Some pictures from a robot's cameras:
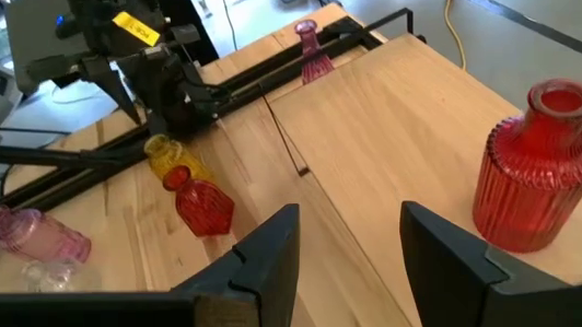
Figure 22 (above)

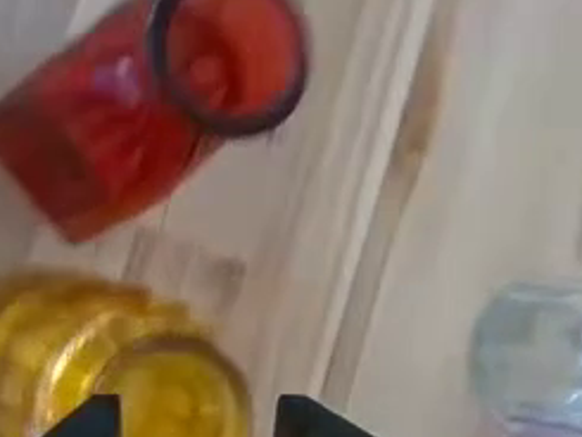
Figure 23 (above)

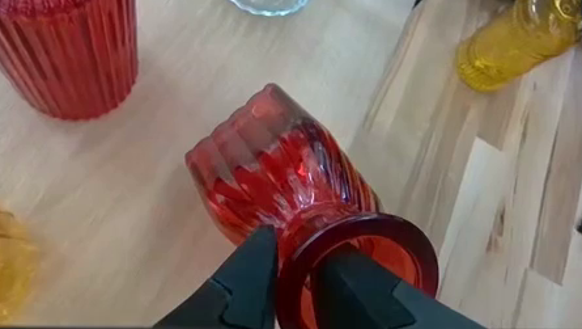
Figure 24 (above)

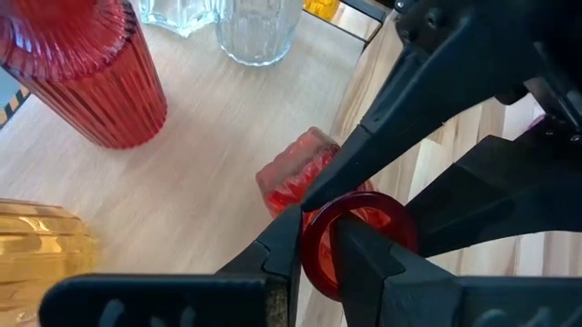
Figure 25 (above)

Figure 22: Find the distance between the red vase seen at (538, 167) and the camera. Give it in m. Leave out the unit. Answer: 0.185
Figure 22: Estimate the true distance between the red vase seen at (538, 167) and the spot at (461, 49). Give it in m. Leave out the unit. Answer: 1.904
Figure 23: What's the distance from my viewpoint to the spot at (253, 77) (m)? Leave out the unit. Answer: 0.163
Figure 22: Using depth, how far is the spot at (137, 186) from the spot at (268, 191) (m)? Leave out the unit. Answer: 0.241
